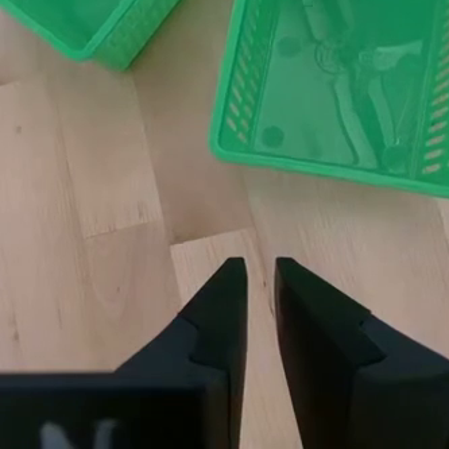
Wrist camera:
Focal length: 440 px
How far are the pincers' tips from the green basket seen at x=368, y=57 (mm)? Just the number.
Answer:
171
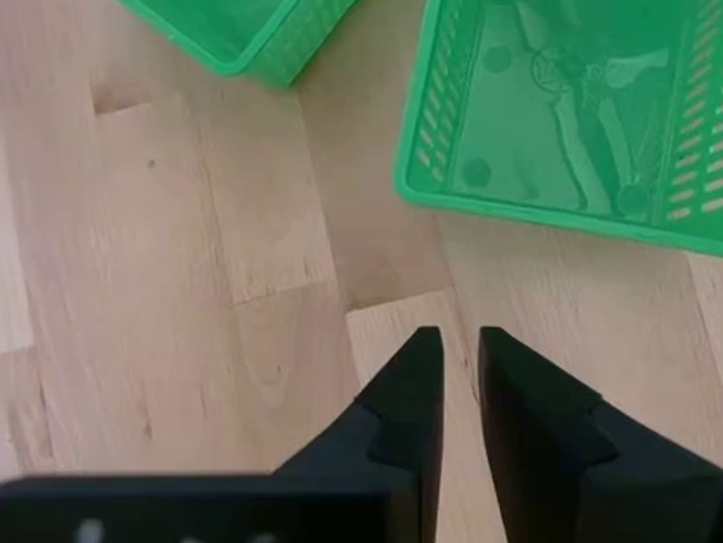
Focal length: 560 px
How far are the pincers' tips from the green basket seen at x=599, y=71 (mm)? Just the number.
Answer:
171
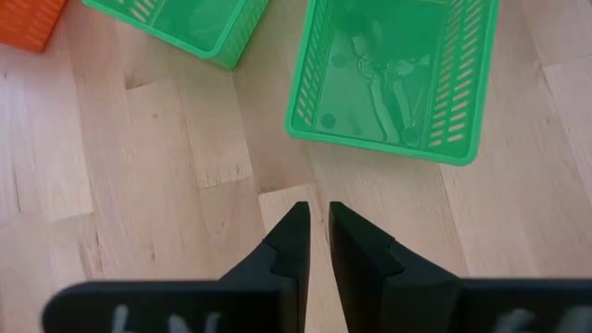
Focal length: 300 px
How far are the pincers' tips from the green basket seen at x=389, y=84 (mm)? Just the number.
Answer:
163
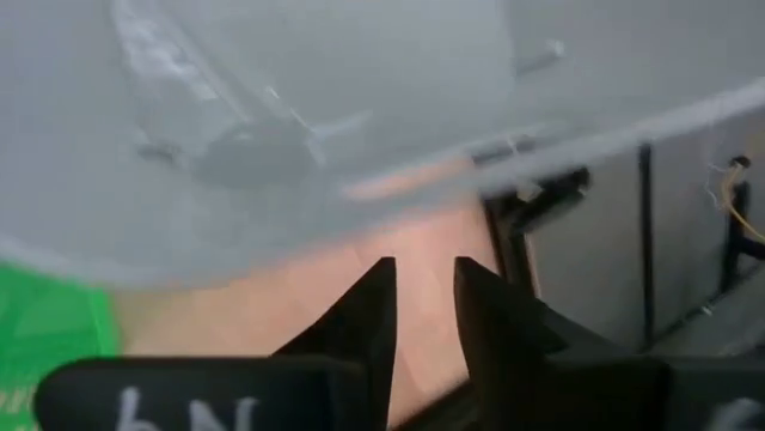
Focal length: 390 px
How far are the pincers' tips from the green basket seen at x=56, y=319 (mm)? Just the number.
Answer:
209
